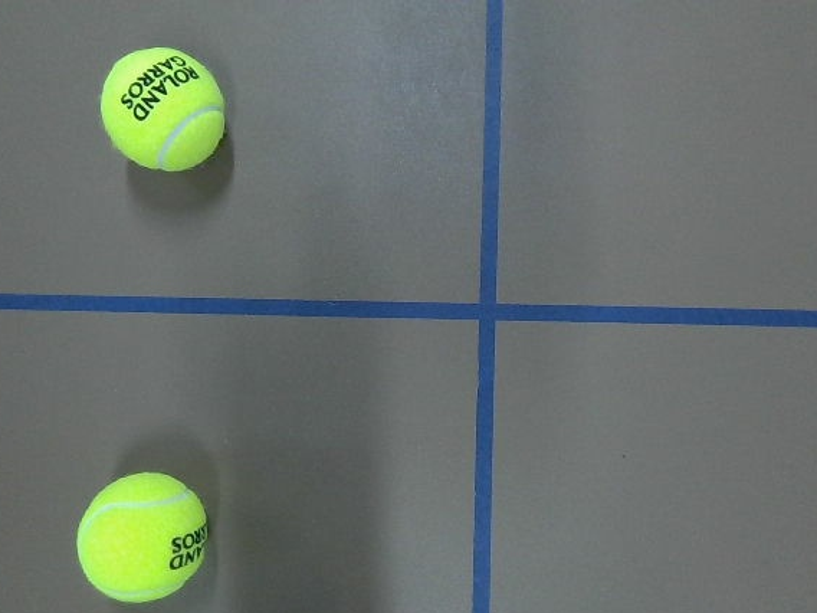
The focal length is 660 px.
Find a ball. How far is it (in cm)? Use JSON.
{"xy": [141, 536], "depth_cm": 34.3}
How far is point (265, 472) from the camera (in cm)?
40.5
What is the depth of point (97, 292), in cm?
42.0
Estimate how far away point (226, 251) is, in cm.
41.7
